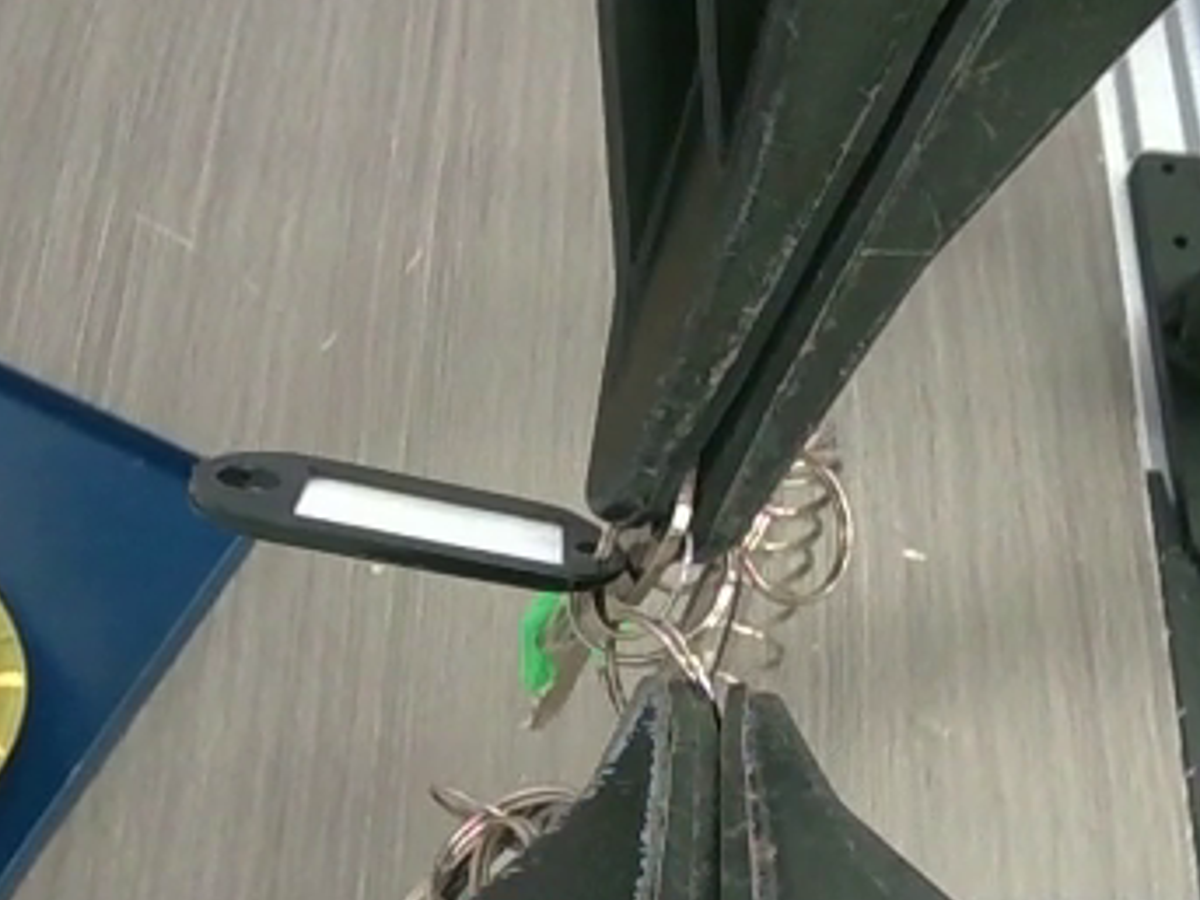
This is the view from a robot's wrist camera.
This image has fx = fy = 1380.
[request] Do you know how wide the black key tag is? (in m) Tell me briefly.
[reply] Around 0.010m, I'd say.
[request] Looking at this picture, how long is the black key tag? (in m) Tell me briefly.
[reply] Around 0.048m, longest side.
[request] the depth at the black key tag? (in m) Tell me briefly.
[reply] 0.152m, roughly.
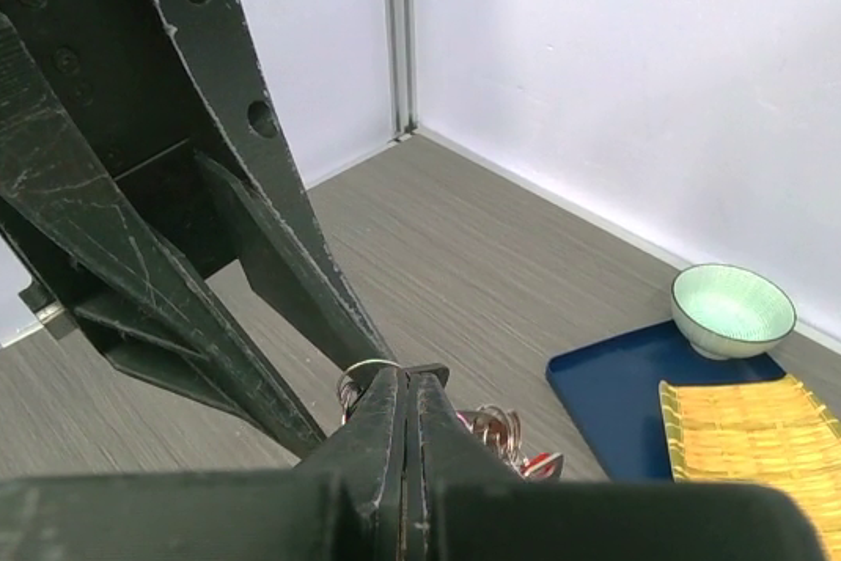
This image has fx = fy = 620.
[request] Do you know how wide the pale green bowl is? (in m) Tell me briefly.
[reply] Around 0.114m, I'd say.
[request] the depth at the pale green bowl? (in m) Tell me briefly.
[reply] 0.613m, roughly.
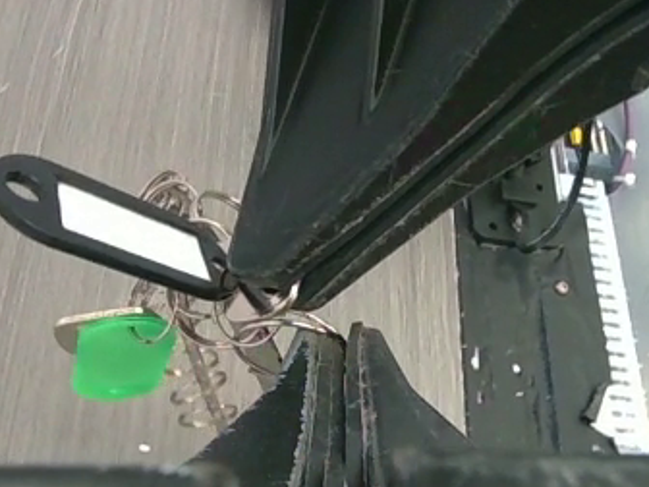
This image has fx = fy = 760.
[request] Do you know how wide the green key tag @ (126,350) is? (in m) Tell me briefly.
[reply] Around 0.021m, I'd say.
[request] the depth at the black key tag @ (56,205)? (in m) Tell me briefly.
[reply] 0.121m, roughly.
